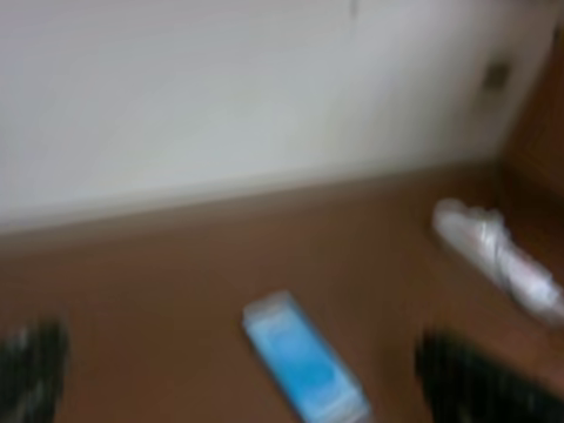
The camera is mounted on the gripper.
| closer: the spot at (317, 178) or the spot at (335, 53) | the spot at (335, 53) |
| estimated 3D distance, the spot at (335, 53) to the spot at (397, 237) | 34.0cm |
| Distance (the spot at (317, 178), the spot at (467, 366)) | 72.9cm |
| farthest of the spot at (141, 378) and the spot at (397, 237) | the spot at (397, 237) |
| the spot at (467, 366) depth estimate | 8.4cm |
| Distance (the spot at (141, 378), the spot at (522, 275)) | 58.9cm |
